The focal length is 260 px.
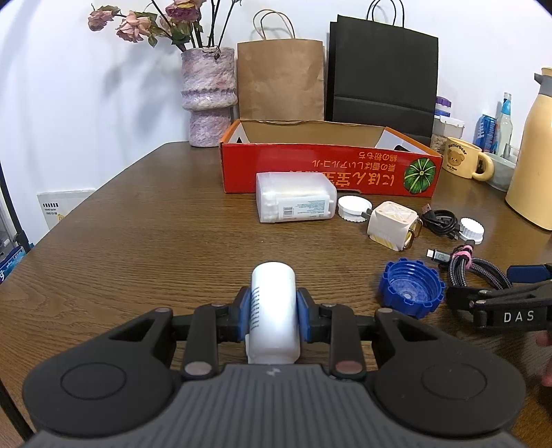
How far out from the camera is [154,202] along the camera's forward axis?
328 mm

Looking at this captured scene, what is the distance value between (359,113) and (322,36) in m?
0.239

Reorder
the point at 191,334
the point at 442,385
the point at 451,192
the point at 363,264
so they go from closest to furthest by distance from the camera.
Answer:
the point at 442,385 → the point at 191,334 → the point at 363,264 → the point at 451,192

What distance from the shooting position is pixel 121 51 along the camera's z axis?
20.50 inches

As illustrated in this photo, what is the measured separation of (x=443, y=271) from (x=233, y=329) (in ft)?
0.710

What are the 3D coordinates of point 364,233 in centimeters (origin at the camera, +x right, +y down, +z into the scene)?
(9.7, 0.3, 26.8)

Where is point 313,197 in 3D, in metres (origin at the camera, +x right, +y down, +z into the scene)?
(0.040, -0.035, 0.268)

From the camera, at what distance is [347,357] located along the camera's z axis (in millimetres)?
65

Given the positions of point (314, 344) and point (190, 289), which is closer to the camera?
point (314, 344)

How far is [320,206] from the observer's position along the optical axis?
27.3 cm

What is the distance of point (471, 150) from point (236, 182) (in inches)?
20.33

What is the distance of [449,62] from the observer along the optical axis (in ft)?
1.597

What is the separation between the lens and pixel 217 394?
0.160ft

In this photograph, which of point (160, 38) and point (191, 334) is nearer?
point (191, 334)

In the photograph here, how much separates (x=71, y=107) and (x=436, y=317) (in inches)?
41.60

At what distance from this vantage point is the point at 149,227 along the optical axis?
0.273 metres

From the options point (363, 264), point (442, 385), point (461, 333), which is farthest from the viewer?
point (363, 264)

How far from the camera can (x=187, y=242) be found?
0.250 metres

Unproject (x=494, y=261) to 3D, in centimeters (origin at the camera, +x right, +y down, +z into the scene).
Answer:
(26.1, 3.7, 22.1)

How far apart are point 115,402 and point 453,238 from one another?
1.095 ft

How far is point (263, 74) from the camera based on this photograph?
0.525 meters

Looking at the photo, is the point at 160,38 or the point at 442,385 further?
the point at 160,38

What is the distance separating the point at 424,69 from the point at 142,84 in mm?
742
